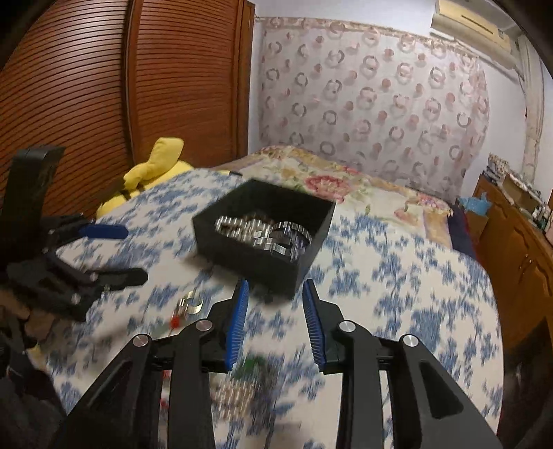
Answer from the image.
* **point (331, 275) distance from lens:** 24.3 cm.
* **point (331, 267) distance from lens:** 25.1 cm.
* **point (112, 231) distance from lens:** 19.4 cm.
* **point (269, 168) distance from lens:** 116.5 cm.
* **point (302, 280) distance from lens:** 22.6 cm.
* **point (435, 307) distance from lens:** 19.7 cm.
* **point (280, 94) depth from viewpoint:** 184.5 cm.
